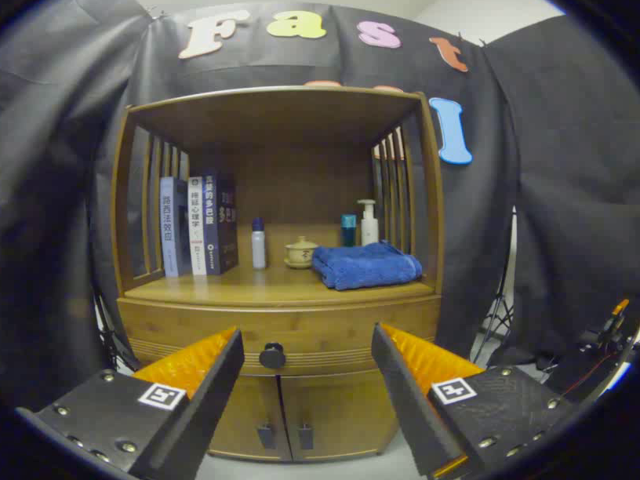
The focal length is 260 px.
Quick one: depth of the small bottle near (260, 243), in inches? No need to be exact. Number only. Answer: 24
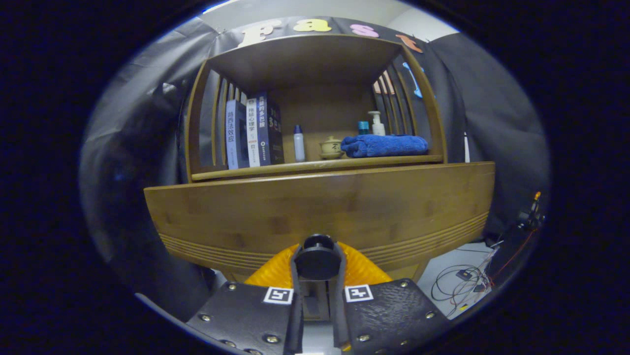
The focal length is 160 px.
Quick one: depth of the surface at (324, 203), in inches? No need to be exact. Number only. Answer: 6
